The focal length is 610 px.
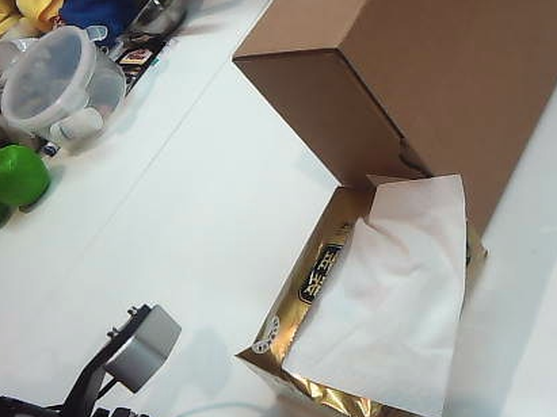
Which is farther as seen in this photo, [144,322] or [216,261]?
[216,261]

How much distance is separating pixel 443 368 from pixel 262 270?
8.36 inches

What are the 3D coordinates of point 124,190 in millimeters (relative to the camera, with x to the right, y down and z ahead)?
(-179, -21, 725)

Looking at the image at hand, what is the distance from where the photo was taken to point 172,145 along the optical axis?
72.1 centimetres

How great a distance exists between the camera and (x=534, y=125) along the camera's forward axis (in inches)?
16.38

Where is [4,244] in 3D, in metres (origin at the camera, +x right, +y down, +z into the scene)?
(-0.355, 0.046, 0.824)

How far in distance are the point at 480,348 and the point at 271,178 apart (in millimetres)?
272

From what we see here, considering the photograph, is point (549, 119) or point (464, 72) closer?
point (464, 72)

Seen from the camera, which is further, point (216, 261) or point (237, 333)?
point (216, 261)

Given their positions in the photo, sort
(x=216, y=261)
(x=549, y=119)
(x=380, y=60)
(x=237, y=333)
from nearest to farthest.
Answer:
(x=380, y=60) → (x=549, y=119) → (x=237, y=333) → (x=216, y=261)

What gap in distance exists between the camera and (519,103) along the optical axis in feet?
1.31

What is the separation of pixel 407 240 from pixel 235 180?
284 millimetres

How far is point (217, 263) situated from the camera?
21.30 inches

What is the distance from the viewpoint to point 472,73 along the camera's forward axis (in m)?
0.36

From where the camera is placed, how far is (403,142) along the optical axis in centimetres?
33.2

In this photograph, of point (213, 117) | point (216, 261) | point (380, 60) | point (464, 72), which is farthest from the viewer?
point (213, 117)

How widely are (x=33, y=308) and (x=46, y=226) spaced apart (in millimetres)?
135

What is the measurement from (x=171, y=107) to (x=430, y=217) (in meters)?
0.51

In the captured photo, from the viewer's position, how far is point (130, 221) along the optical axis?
67.3cm

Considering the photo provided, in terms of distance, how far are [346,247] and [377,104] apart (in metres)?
0.09

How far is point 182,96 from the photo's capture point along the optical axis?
0.79 metres

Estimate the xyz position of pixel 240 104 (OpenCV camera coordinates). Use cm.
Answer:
(-4.2, -11.6, 68.6)

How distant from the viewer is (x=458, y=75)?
1.151ft
